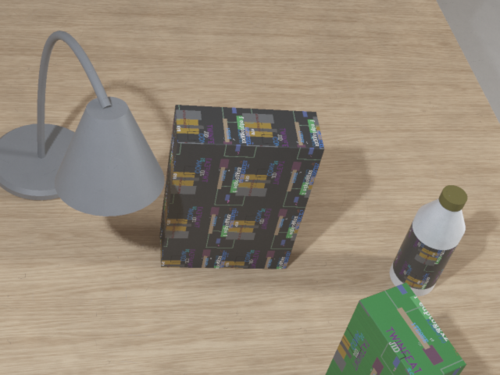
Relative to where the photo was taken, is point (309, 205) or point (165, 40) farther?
point (165, 40)

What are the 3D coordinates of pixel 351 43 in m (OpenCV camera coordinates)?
(0.171, -0.244, 1.378)

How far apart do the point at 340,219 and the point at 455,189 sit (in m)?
0.202

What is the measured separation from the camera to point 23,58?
1.221m

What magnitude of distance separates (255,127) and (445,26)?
2.325 feet

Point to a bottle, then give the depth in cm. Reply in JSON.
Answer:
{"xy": [430, 241], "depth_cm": 96.3}

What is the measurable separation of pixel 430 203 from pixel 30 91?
0.593 meters

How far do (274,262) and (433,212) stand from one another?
0.206 meters

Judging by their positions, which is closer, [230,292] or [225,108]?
[225,108]

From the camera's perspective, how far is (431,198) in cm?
116.2

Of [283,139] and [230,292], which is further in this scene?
[230,292]

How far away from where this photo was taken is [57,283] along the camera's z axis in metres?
0.966

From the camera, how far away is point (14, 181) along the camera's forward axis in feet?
3.402

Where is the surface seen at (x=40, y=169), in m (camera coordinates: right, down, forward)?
(-0.272, -0.023, 1.057)

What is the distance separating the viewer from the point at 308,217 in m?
1.100

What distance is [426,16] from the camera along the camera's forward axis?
4.813 feet

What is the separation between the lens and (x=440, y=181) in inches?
46.76

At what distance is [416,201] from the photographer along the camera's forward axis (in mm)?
1153
